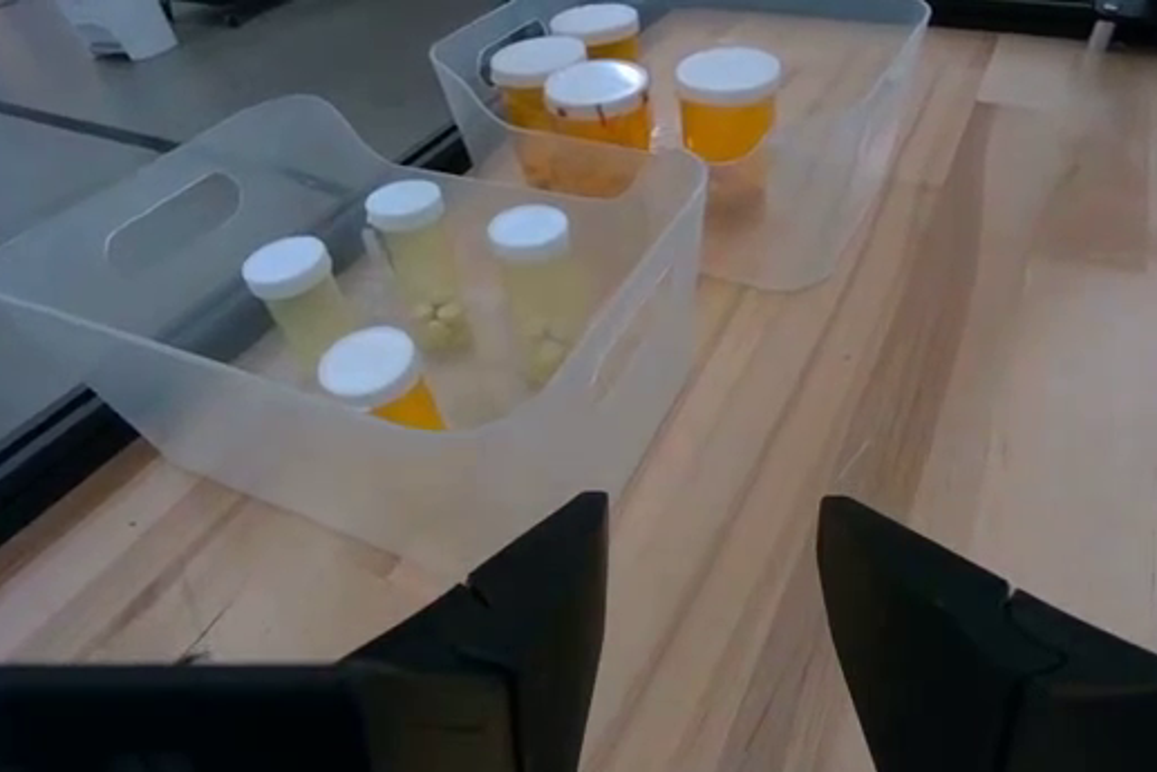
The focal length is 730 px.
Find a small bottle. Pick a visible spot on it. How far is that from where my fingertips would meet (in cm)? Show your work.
Where the fingertips would meet: pixel (727, 537), depth ≈ 11.0 cm
Small bottle: pixel (289, 280), depth ≈ 22.7 cm
Forward = object depth − fingertip depth = 22.7 − 11.0 = 11.7 cm
Right of the fingertips ≈ -12.7 cm
Down from the fingertips ≈ -6.0 cm
Straight-line distance = √(forward² + right² + down²) = √(11.7² + (-12.7)² + (-6.0)²) = 18.3 cm
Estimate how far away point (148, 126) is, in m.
2.457
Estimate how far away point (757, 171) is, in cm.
30.0
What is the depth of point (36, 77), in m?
2.837
